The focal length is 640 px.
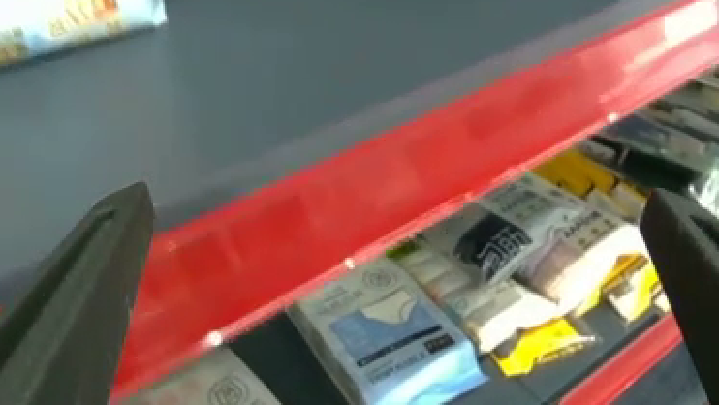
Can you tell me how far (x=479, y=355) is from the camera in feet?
1.965

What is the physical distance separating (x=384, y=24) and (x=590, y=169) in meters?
0.558

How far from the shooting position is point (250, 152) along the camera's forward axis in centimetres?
21.3

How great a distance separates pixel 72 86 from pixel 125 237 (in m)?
0.156

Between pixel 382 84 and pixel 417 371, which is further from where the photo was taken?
pixel 417 371

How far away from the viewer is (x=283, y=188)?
0.692 feet

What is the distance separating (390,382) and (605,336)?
0.241 meters

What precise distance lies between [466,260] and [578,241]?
118 millimetres

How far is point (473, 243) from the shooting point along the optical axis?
64.8 cm

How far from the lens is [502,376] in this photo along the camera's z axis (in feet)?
2.001

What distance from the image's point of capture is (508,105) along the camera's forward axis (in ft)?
0.847

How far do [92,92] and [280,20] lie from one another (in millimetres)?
88

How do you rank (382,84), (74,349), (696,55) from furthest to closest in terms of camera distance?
(696,55)
(382,84)
(74,349)

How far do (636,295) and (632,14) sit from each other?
0.438 metres

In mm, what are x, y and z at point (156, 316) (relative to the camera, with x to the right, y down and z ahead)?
(-62, 35, 192)

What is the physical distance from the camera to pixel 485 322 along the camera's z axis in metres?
0.612

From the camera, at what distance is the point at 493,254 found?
0.632 m

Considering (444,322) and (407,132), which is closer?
(407,132)

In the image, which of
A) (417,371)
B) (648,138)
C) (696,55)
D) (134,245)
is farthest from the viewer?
(648,138)

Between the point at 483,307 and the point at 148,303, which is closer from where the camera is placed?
the point at 148,303

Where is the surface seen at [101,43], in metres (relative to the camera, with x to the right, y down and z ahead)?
(-0.109, -0.067, 0.272)

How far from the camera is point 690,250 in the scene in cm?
11.4

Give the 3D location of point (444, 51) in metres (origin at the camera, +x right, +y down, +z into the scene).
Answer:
(0.034, -0.060, 0.259)
